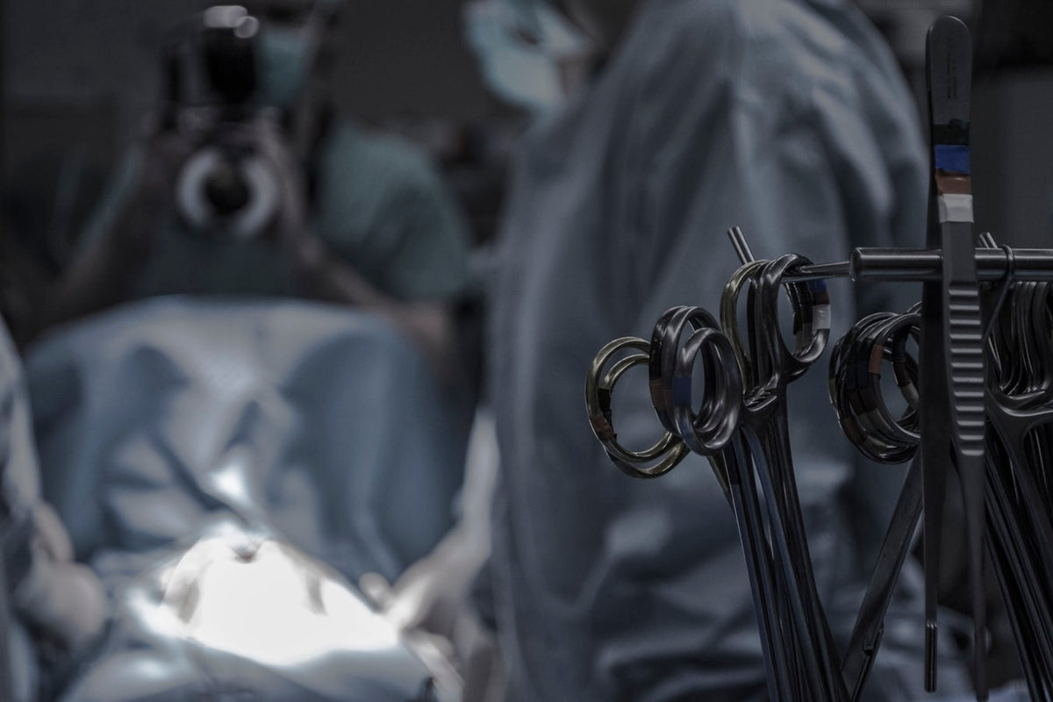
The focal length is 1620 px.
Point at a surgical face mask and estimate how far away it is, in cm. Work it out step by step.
Pixel: (283, 63)
Opposite edges: (274, 106), (291, 26)
Span in pixels = √((291 - 274)² + (106 - 26)²) = 82 px
Real span ≈ 13.0 cm
Distance from the camera = focal length · real span / span in pixels = 1620 · 13.0 / 82 = 256.8 cm
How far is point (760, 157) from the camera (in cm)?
133.1
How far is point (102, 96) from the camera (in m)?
3.259
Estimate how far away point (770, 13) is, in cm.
133.3
